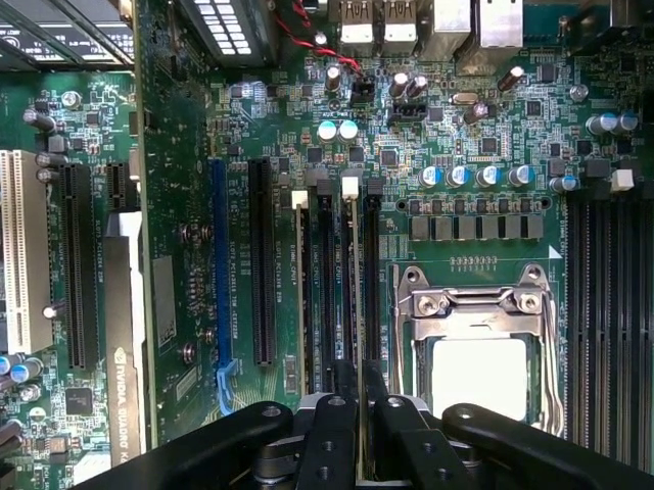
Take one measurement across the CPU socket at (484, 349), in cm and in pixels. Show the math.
Physical size ≈ 7.4 cm
Edges: (393, 351), (556, 348)
Apparent size = √((556 − 393)² + (351 − 348)²) = 163 px
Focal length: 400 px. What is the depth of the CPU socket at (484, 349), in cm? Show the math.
Depth = focal length × physical size ÷ apparent size = 400 × 7.4 ÷ 163 = 18.2 cm
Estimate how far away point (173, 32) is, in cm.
13.0
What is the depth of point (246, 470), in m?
0.092
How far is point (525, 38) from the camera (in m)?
0.176
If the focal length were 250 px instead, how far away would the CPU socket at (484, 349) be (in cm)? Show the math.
Depth = focal length × physical size ÷ apparent size = 250 × 7.4 ÷ 163 = 11.3 cm
